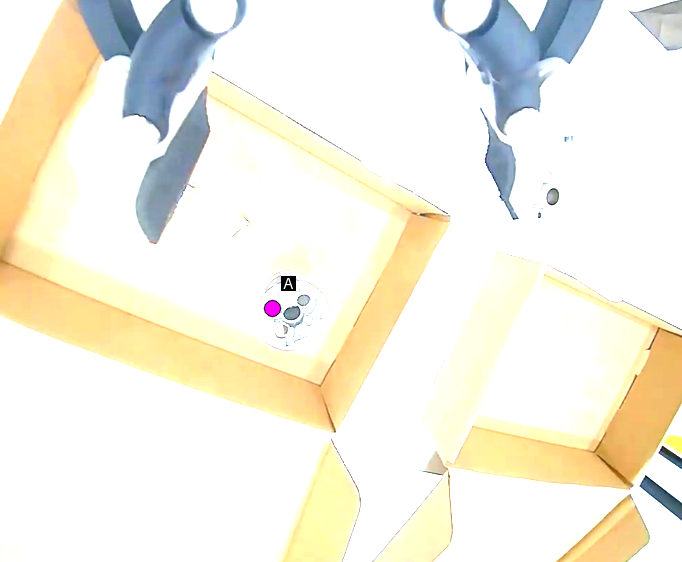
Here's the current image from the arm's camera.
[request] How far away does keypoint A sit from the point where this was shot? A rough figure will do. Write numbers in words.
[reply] twenty-seven centimetres
